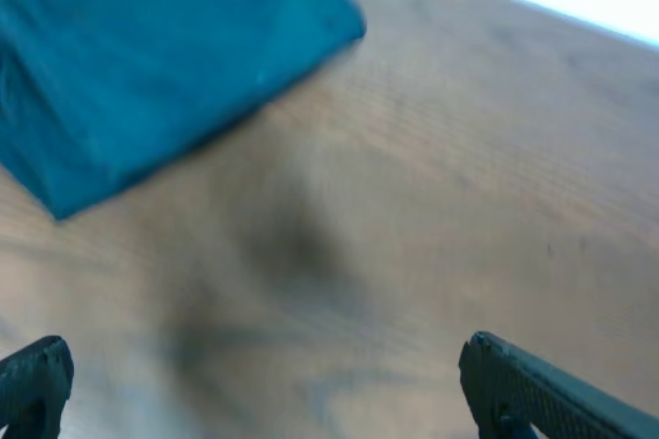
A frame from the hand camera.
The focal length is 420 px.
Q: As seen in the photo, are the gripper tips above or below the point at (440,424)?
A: Above.
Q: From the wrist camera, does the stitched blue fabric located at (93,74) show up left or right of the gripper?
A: Left.
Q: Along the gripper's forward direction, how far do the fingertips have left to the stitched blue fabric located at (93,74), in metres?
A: 0.216 metres.
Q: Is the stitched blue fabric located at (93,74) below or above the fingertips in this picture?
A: Above.
